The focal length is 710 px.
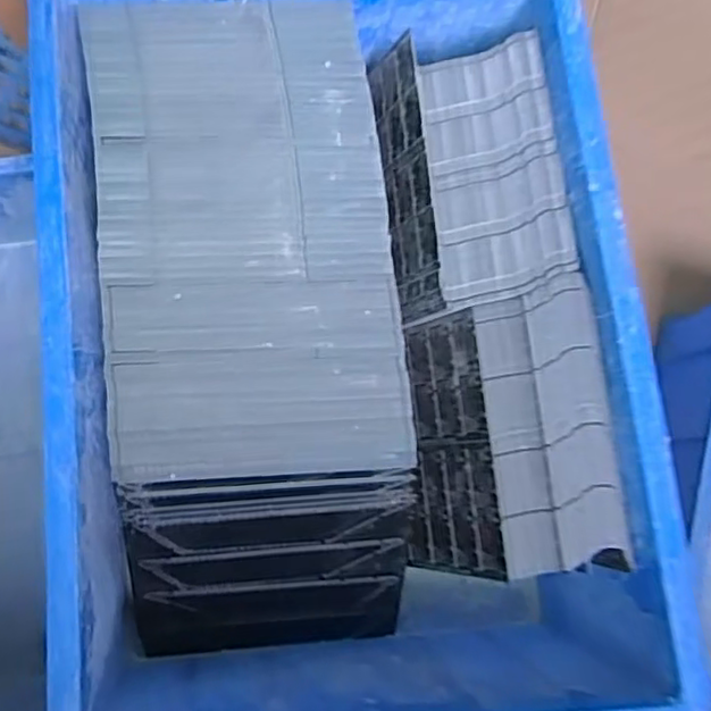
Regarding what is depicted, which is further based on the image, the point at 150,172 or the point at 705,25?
the point at 705,25

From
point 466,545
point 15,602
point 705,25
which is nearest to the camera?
point 466,545

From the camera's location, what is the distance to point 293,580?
0.495 metres

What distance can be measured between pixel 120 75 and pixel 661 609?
45.2 centimetres

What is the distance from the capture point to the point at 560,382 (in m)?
0.454

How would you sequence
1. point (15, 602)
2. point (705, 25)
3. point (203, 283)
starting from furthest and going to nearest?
point (705, 25) > point (15, 602) > point (203, 283)

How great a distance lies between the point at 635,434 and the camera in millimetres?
431

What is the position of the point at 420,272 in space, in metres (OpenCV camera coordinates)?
(0.041, -0.056, 0.481)

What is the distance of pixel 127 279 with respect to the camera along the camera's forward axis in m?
0.420

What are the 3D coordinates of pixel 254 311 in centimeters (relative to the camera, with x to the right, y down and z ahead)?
(-6.3, -2.7, 43.5)

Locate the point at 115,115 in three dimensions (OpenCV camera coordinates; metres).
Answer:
(-0.155, -0.154, 0.435)

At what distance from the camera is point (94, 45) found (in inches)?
17.38

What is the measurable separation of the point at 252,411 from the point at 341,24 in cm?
26.2

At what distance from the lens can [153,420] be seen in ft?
1.360

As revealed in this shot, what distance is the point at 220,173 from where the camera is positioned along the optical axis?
44.3 centimetres

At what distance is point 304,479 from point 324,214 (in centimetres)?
16.7

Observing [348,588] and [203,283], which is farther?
[348,588]

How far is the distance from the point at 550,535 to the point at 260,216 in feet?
0.854

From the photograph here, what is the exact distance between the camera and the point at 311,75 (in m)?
0.461

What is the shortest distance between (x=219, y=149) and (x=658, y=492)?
32.8 centimetres

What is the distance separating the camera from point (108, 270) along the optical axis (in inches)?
16.49

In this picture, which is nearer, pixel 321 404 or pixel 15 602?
pixel 321 404

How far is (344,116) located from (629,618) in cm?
36.1
